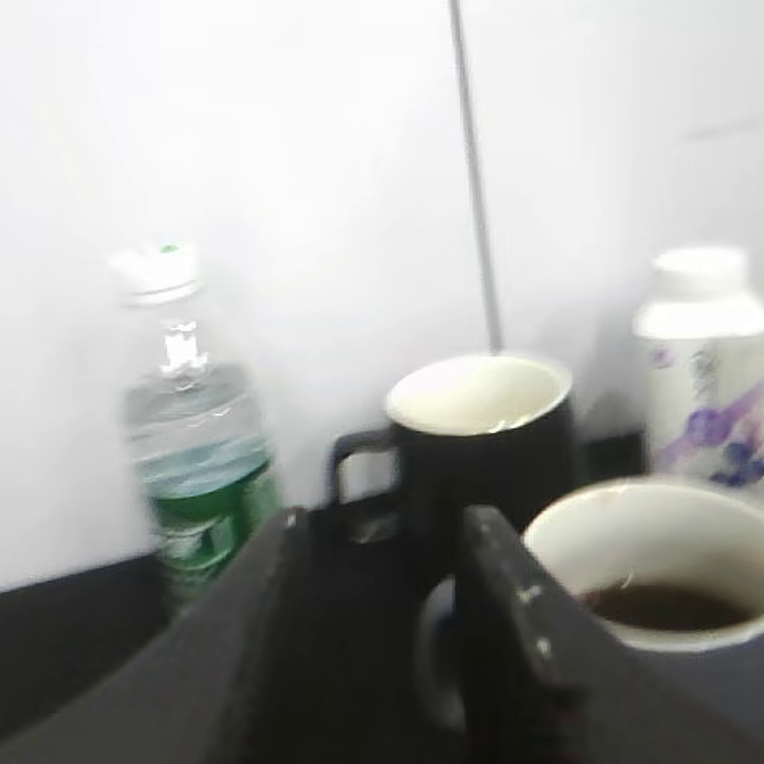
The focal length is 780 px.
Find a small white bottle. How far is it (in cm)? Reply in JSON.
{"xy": [705, 338], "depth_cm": 35.5}
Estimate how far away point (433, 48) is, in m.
0.389
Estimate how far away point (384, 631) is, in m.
0.335
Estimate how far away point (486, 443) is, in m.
0.318
